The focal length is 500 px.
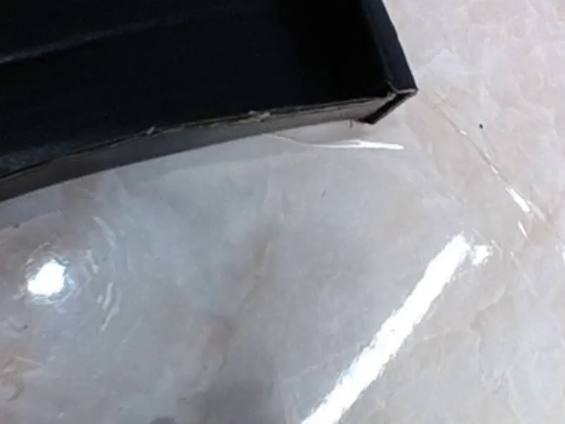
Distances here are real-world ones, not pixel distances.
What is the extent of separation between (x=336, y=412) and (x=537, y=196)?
0.328 feet

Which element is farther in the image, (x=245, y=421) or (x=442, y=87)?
(x=442, y=87)

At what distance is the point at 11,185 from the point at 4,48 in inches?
1.85

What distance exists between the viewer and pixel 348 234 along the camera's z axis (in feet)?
0.457

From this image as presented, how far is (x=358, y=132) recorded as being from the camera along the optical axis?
145 mm

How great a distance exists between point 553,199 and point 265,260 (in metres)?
0.107

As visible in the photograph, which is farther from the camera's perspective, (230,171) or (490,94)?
(490,94)

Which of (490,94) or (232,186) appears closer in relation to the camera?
(232,186)

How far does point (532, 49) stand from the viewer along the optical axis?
0.170 metres

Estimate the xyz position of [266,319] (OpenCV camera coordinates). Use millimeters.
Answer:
(-4, 29, 130)

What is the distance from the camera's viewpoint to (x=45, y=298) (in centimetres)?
11.7

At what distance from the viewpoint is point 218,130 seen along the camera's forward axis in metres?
0.120

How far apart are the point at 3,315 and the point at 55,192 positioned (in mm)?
36

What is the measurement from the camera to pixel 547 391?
14.8 centimetres

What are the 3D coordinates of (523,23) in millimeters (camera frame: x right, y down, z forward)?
(97, -74, 171)

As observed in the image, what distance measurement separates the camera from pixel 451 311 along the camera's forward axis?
0.143m

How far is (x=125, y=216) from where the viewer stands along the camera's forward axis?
12.6 centimetres

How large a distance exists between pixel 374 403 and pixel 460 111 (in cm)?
9.6

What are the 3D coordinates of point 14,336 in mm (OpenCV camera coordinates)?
(-70, 33, 113)

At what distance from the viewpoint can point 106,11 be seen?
0.433 feet

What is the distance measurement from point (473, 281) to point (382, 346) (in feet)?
0.120
